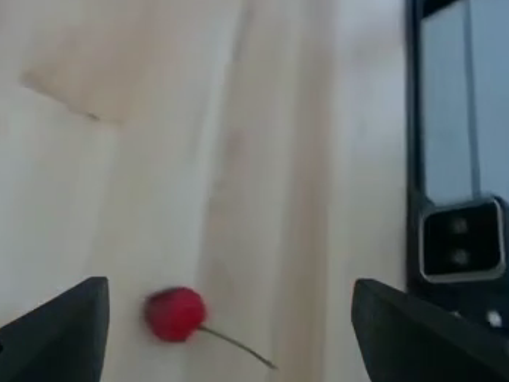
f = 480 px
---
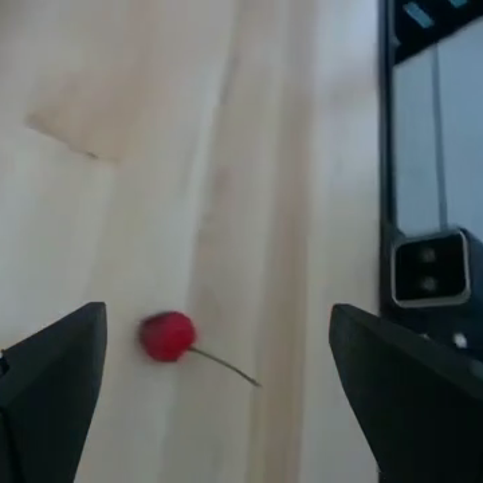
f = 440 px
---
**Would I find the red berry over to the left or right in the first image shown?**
left

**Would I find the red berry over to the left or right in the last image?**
left

